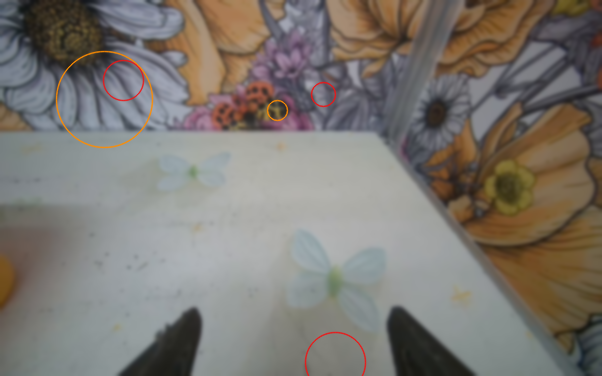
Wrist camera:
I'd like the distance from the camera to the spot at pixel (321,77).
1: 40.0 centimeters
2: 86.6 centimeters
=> 1
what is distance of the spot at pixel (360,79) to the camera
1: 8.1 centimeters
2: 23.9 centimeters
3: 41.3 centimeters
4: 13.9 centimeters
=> 3
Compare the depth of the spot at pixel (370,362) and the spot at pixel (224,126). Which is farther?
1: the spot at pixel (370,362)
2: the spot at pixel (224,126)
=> 2
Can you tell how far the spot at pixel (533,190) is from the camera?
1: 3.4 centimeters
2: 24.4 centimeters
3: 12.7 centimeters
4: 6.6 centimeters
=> 2
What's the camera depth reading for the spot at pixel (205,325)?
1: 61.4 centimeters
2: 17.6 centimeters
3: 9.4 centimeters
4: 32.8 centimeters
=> 2
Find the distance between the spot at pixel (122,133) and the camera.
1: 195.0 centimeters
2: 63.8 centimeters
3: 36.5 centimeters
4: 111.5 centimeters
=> 3
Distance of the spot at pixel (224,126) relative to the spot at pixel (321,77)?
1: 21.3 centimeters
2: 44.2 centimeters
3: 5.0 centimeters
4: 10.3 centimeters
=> 1
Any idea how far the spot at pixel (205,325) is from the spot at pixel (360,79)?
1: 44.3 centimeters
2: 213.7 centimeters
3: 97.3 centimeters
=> 1
